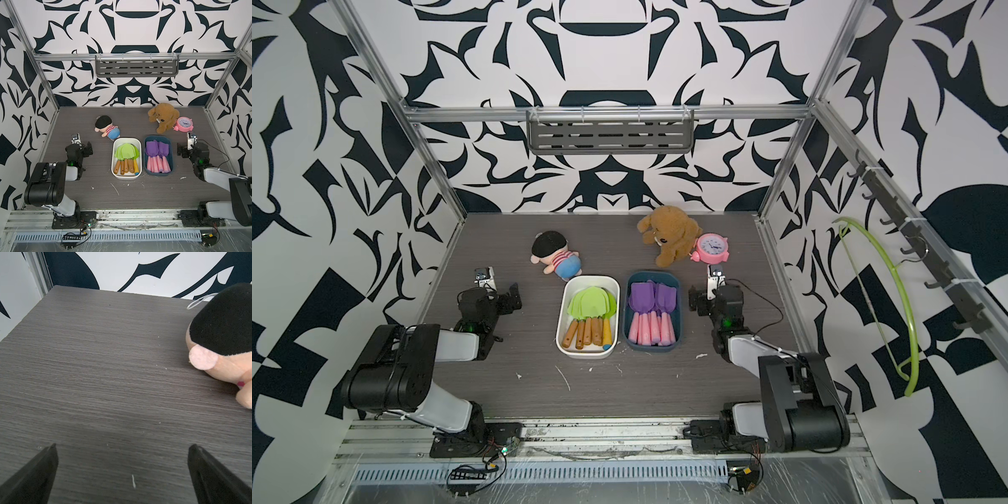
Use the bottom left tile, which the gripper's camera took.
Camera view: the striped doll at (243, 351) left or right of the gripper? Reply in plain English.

For alignment with the striped doll at (243, 351), the direction of travel is right.

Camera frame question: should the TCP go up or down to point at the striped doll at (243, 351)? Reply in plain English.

In the camera picture, the jaws need to travel toward the striped doll at (243, 351) by going up.

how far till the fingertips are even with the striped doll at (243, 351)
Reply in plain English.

The forward distance from the fingertips along the tool axis to the striped doll at (243, 351) is 0.081 m.

